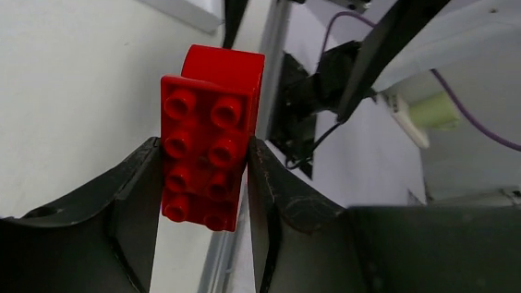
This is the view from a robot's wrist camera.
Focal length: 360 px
Query: The length of the red lego @ (x=210, y=103) is what? A rough figure will do.
Result: 0.07 meters
Query: I'm curious how wide the red lego @ (x=210, y=103) is. A rough figure will do.
Result: 0.03 meters
Query: Could you estimate how far the red lego @ (x=210, y=103) is from the camera? A rough figure will do.
Result: 0.13 meters
